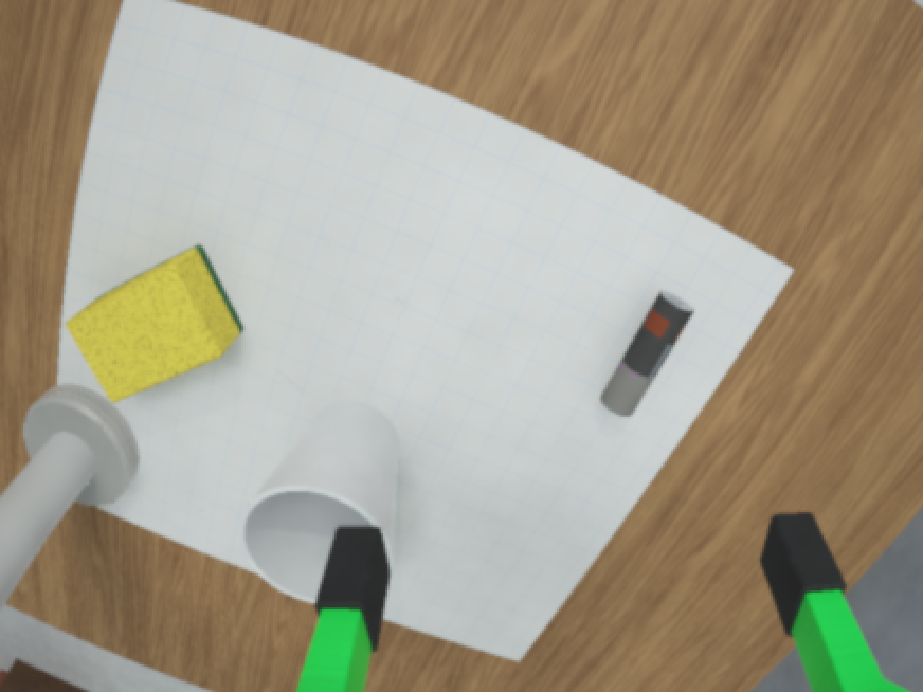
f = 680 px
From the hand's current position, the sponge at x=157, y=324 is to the left.
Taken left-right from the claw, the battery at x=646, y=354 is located 55 millimetres right.
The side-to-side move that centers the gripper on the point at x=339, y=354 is 114 millimetres left.
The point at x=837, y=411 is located 319 millimetres from the end effector's fingertips.
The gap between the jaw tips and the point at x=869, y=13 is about 313 millimetres.
